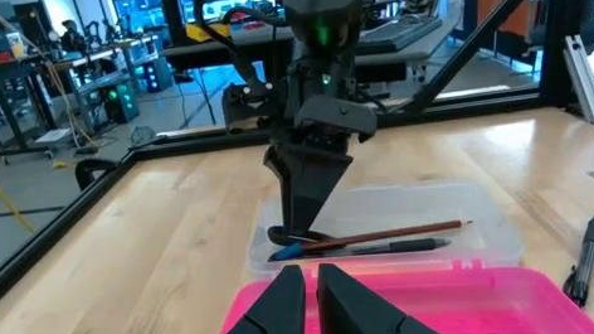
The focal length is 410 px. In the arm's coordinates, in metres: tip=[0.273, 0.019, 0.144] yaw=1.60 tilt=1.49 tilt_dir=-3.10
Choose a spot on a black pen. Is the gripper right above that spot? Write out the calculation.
Black pen: at (577, 284)
Where the gripper would land: below the image
Gap right in the image: about 0.199 m
Gap up in the image: about 0.156 m
Image right, in the arm's axes = (cos(yaw), sin(yaw)) = (cos(1.60), sin(1.60)) = (-0.029, 1.000)
Image up, in the arm's axes = (-sin(yaw), cos(yaw)) = (-1.000, -0.029)
Move = gap right * image right + gap up * image up = 0.199 * (-0.029, 1.000) + 0.156 * (-1.000, -0.029) = (-0.162, 0.194) m
New position = tip + move = (0.273, 0.019) + (-0.162, 0.194) = (0.111, 0.213) m
Length of the move = sqrt((-0.162)^2 + 0.194^2) = 0.253 m
Lined up (within 0.02 m)? 0.253 >= 0.02, so no
